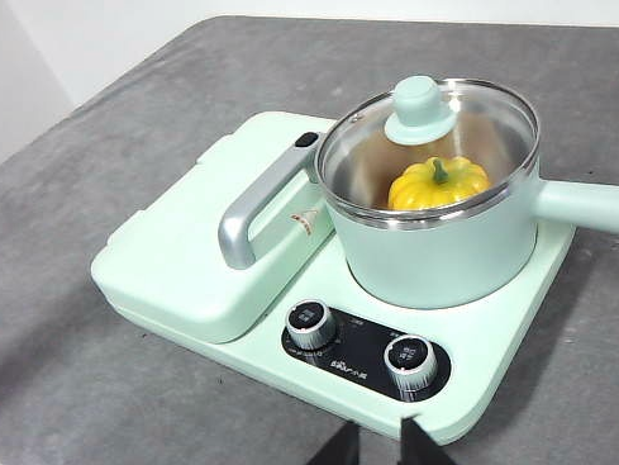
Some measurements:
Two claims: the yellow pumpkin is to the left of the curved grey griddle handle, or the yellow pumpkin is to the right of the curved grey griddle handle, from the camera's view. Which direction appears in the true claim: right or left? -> right
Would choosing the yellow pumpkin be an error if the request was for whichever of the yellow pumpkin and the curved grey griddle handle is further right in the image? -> no
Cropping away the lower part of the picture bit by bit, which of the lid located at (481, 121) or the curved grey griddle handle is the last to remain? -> the lid
